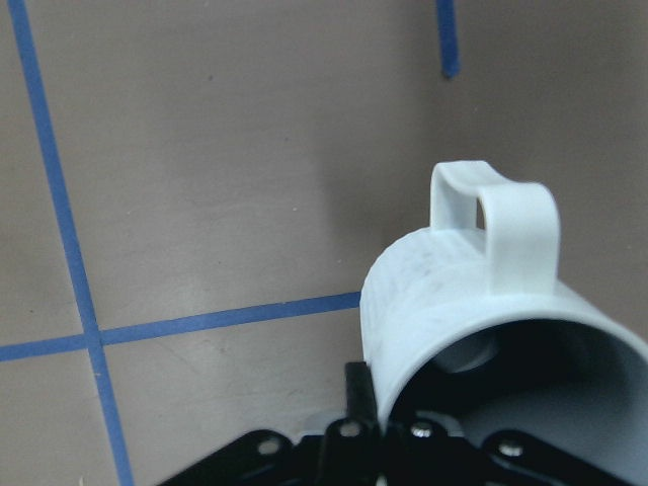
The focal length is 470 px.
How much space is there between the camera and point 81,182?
29.1cm

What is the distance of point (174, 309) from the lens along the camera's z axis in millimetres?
305

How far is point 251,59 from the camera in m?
0.277

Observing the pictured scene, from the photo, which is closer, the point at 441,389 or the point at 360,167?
the point at 441,389

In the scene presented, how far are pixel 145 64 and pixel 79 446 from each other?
257 mm

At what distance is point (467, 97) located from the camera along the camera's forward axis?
279 millimetres

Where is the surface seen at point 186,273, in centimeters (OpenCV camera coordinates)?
(-9.3, 2.0, 30.1)

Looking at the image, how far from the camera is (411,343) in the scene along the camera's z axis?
0.140 meters

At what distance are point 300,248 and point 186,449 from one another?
16.0cm

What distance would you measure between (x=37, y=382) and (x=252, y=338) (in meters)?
0.149

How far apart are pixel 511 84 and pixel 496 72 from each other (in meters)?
0.012

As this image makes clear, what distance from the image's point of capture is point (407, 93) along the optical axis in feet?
0.917

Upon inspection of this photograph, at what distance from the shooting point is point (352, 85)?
27.9 cm

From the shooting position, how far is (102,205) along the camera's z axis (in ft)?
0.963

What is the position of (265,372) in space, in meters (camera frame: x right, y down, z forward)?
(-0.044, 0.086, 0.312)

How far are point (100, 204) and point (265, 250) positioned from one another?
106mm

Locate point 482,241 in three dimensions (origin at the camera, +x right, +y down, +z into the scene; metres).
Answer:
(0.058, 0.000, 0.183)

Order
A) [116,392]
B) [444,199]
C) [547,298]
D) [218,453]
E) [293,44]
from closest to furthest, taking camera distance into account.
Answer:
[218,453]
[547,298]
[444,199]
[293,44]
[116,392]

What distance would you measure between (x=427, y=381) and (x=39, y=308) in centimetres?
25.2

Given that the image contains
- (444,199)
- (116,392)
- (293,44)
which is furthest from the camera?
(116,392)

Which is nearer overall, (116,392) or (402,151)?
(402,151)

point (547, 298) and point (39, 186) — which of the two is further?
point (39, 186)

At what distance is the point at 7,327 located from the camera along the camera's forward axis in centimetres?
30.9
